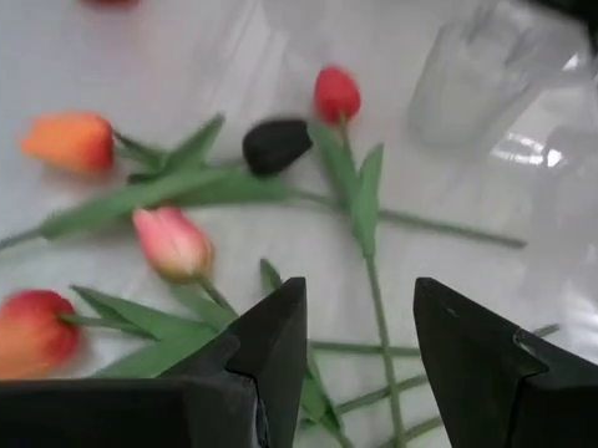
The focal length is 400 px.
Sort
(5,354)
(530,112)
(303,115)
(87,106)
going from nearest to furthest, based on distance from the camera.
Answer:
(5,354)
(87,106)
(303,115)
(530,112)

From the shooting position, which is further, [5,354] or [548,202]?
[548,202]

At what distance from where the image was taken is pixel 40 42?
11.41 inches

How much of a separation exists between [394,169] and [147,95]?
182mm

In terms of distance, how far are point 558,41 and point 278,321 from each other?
1.741 ft

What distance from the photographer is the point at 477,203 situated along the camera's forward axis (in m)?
0.298

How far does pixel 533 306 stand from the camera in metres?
0.262

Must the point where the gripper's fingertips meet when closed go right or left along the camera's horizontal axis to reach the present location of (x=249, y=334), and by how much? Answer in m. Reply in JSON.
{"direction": "left", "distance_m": 0.026}

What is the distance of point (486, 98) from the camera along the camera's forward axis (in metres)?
0.263

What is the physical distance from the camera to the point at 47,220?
0.701 ft

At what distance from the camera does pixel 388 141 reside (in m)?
0.311

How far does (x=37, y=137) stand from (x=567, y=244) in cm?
35.9

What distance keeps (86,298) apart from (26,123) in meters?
0.124

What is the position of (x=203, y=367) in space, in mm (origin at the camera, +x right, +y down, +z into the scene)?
(-14, 22, 62)

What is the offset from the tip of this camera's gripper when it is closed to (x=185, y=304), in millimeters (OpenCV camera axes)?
(-77, 22, 108)

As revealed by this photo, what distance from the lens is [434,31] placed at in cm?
40.2

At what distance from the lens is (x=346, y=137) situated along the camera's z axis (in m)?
0.290

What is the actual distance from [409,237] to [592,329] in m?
0.142

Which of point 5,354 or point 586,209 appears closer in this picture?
point 5,354

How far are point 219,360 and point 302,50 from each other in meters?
0.328

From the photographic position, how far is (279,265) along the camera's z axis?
0.240 meters

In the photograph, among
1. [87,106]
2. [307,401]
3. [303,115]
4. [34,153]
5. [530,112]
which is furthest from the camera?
[530,112]

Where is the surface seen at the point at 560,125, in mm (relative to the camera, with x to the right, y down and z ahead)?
(250, -95, 370)

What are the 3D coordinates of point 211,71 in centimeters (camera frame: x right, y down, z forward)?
(-6.6, -11.5, 31.0)

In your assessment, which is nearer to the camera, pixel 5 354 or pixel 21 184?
pixel 5 354

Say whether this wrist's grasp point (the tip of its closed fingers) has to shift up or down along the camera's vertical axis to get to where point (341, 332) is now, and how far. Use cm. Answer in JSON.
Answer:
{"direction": "down", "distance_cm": 4.2}

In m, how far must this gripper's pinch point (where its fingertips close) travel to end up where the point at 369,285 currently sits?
0.141
